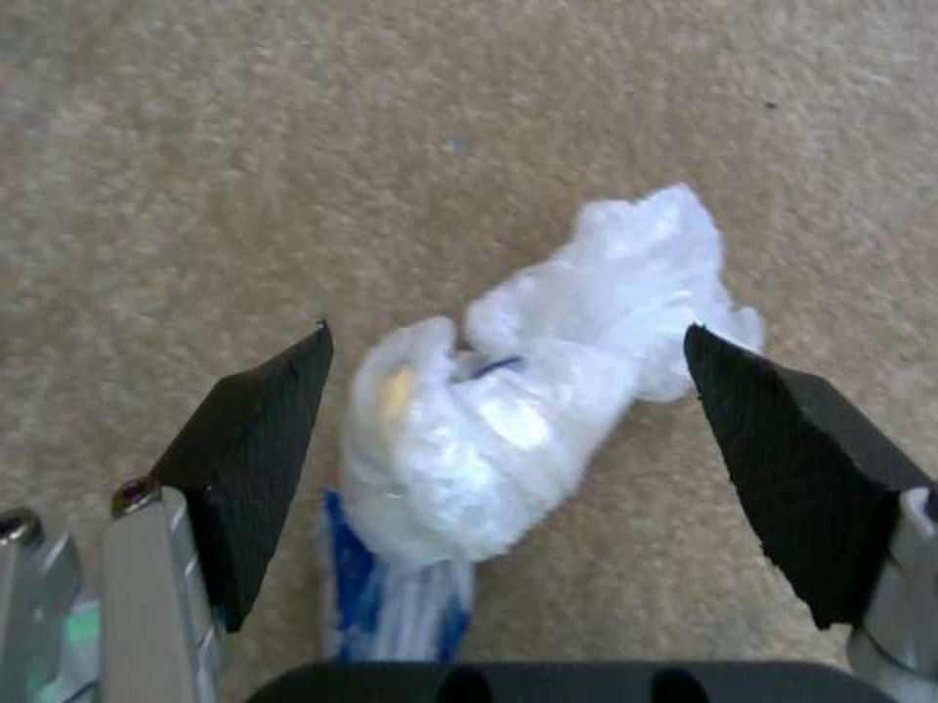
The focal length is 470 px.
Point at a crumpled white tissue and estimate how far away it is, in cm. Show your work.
Pixel: (546, 381)
Edge pixels: (346, 510), (722, 262)
Apparent span = √((722 - 346)² + (510 - 262)²) = 450 px
Actual span ≈ 14.3 cm
Depth = focal length · actual span / apparent span = 470 · 14.3 / 450 = 14.9 cm
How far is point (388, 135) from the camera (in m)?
0.210
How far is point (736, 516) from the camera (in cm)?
17.0
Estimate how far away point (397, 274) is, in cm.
19.2
